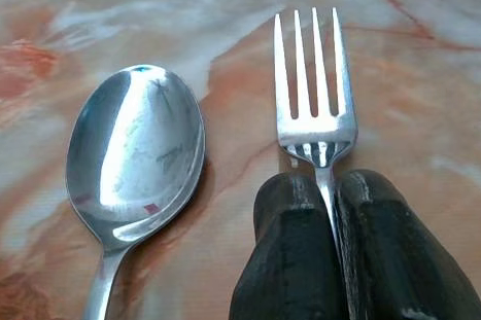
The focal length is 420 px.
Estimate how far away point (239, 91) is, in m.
0.15
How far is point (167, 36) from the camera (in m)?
0.18
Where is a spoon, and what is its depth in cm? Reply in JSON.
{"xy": [137, 142], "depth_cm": 11.0}
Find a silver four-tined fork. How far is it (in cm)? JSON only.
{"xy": [318, 139], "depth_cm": 13.5}
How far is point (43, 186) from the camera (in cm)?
12.7
